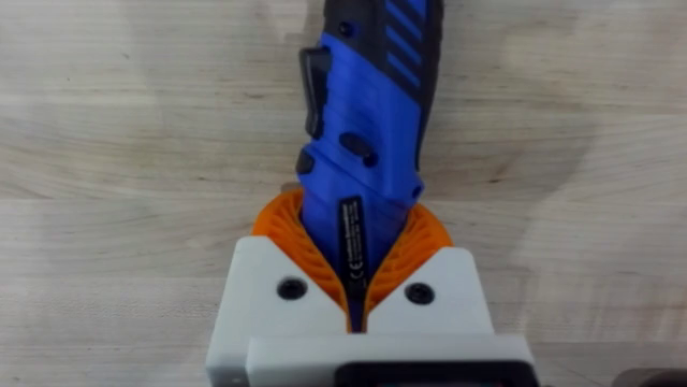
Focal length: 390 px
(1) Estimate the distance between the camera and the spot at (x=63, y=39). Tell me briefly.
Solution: Maybe 0.174 m.
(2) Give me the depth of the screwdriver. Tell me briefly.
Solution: About 0.162 m from the camera.
